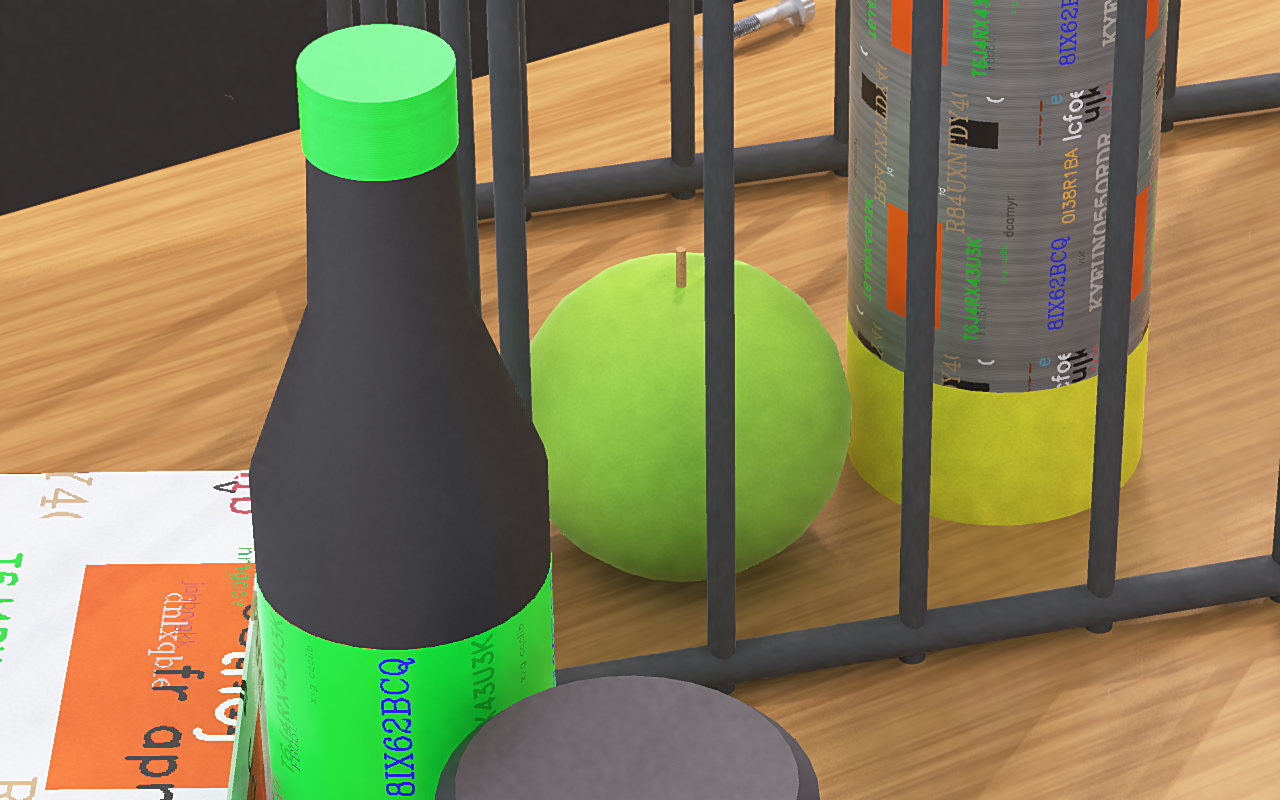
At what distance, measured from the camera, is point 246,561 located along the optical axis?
3.177ft

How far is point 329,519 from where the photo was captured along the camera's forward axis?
33.83 inches

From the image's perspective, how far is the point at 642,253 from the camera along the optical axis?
121.0cm

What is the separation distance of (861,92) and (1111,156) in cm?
9.0

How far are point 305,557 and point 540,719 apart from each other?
0.184ft

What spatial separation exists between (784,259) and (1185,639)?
0.197 metres

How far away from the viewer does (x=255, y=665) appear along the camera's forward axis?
0.955m

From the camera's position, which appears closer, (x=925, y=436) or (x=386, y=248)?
(x=386, y=248)

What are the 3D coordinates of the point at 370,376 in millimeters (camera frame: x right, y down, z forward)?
(-52, -5, 850)

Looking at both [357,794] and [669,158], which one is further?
[669,158]

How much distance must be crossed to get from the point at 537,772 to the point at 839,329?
35.0cm

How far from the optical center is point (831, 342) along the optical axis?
3.508 feet

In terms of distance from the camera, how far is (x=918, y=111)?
96.9 cm

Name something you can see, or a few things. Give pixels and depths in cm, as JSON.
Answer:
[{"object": "bottle", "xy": [392, 453], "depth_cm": 85.3}]

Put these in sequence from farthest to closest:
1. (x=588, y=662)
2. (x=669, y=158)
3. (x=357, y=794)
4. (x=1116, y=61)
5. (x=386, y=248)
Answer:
(x=669, y=158) > (x=588, y=662) > (x=1116, y=61) > (x=357, y=794) > (x=386, y=248)

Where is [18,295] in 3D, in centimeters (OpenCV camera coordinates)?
(-16.9, -2.8, 119.7)

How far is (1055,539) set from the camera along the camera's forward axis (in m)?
1.095

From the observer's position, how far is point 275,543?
0.871m
